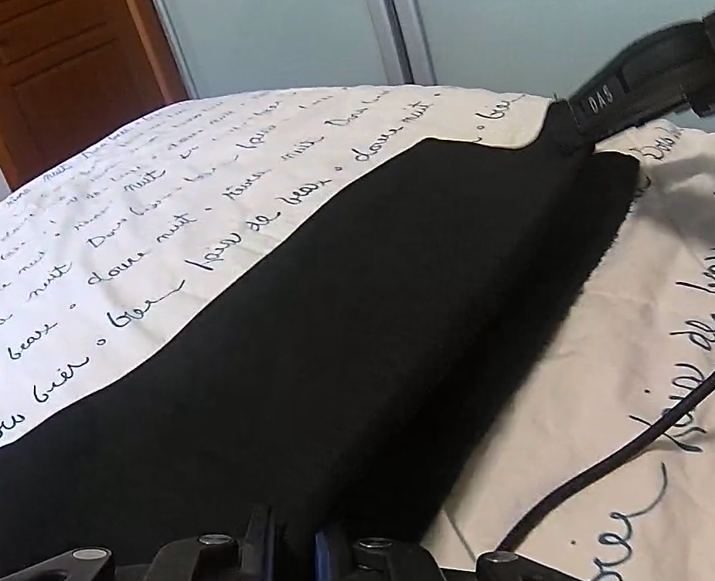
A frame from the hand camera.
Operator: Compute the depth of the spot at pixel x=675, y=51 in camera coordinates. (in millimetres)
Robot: Along the camera's viewing axis, the spot at pixel x=675, y=51 is 212 millimetres out.
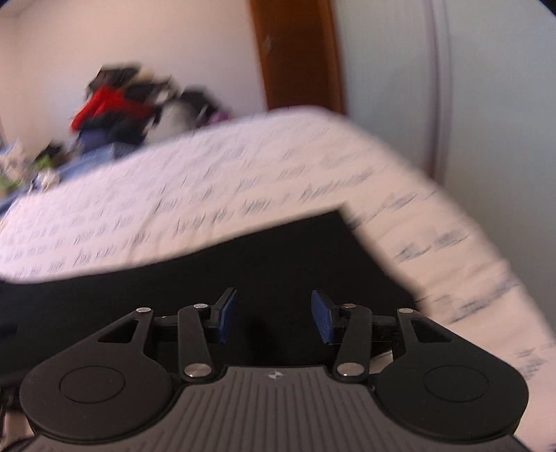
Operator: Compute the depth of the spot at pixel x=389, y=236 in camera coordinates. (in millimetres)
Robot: Along the camera's viewing axis, the spot at pixel x=389, y=236 is 207 millimetres out.
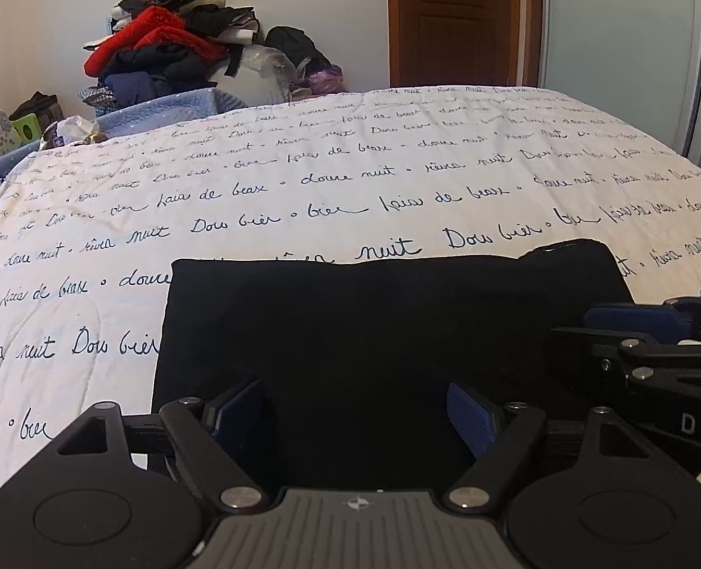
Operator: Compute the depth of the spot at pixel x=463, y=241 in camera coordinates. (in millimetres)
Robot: Along the camera's viewing axis, the spot at pixel x=463, y=241 is 278 millimetres out.
